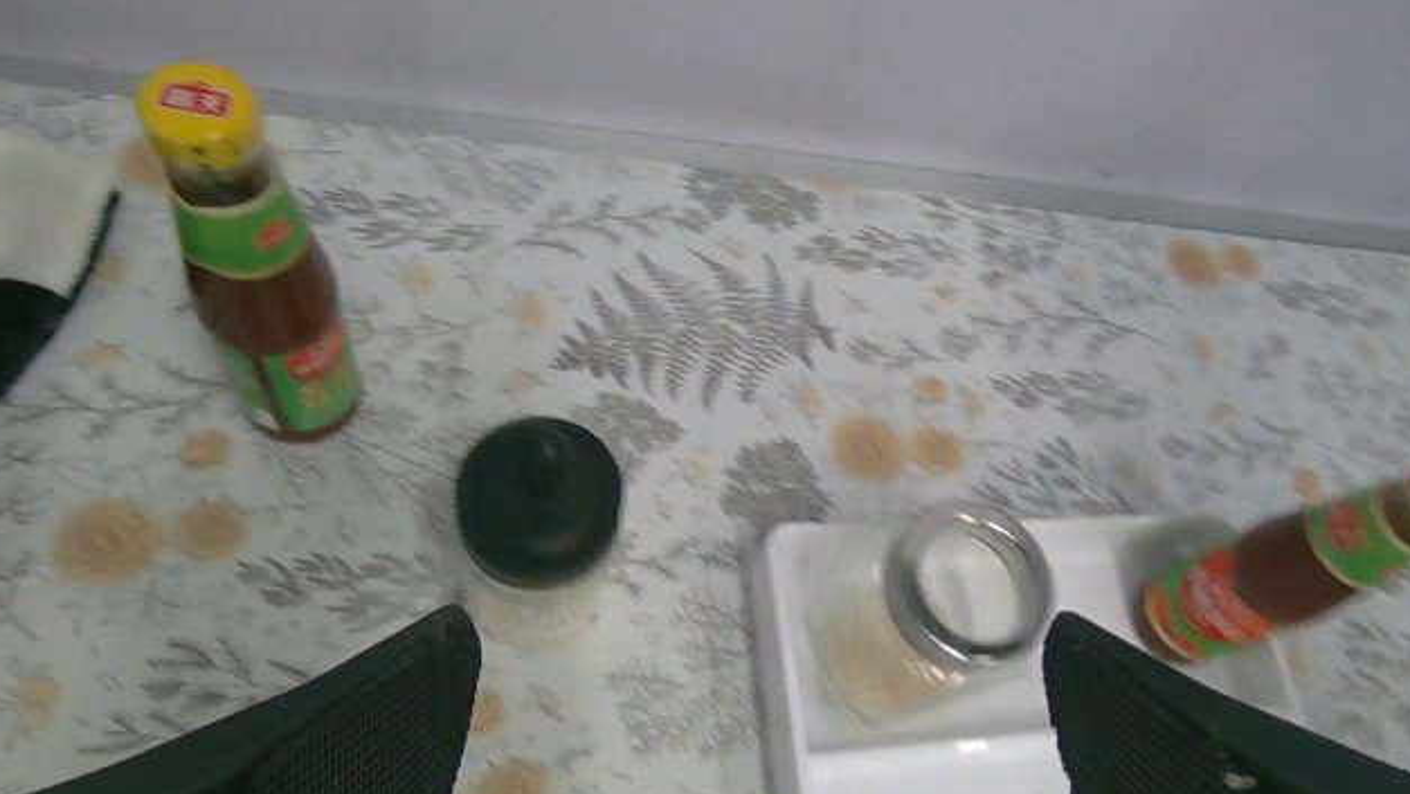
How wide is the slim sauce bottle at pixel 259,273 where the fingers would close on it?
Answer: 4.3cm
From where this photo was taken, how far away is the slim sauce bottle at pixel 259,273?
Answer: 33.5cm
